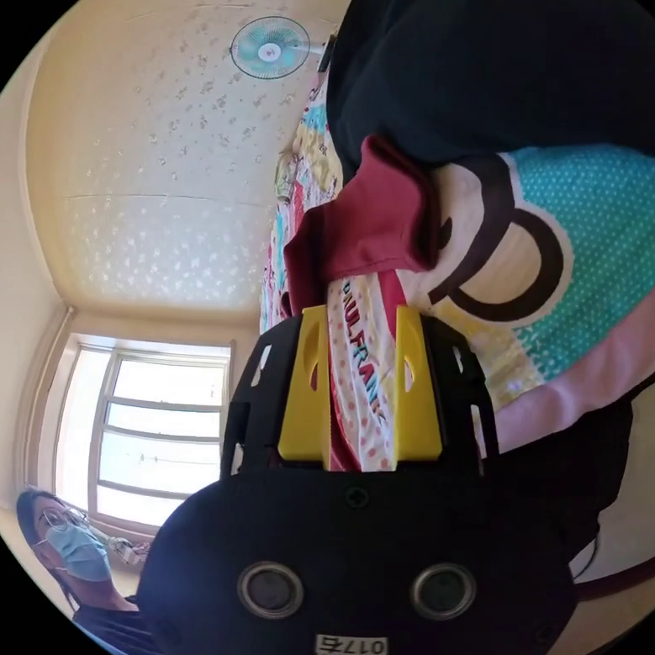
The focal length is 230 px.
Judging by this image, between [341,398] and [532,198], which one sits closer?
[532,198]

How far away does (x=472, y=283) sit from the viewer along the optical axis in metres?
0.12

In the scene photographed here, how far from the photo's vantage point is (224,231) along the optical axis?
180.6cm

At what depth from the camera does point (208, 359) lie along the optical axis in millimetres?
2602

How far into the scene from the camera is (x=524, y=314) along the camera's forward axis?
3.62 inches

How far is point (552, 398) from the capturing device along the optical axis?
0.08m

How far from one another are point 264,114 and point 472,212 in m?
1.73

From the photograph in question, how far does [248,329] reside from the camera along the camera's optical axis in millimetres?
2708

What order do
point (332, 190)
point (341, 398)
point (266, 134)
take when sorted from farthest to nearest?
point (266, 134) > point (332, 190) > point (341, 398)

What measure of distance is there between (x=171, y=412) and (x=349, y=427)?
2.65m

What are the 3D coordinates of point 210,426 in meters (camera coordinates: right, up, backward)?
(-1.230, -1.023, -2.197)

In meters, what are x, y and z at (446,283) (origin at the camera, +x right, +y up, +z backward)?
(0.080, 0.030, -0.145)

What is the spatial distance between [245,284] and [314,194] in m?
1.92

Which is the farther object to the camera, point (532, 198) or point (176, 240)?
point (176, 240)

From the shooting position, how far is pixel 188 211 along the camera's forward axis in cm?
159.5

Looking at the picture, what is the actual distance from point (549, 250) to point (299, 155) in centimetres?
135.1

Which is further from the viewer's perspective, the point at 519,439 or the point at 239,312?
the point at 239,312

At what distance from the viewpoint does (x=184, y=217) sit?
162.4 cm

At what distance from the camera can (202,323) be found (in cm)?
259.6

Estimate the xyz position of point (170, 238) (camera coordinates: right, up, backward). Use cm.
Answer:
(-139.9, 74.4, -173.9)

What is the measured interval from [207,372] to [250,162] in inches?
86.51

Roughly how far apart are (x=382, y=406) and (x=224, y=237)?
81.53 inches

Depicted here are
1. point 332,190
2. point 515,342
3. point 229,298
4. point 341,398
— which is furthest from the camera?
point 229,298
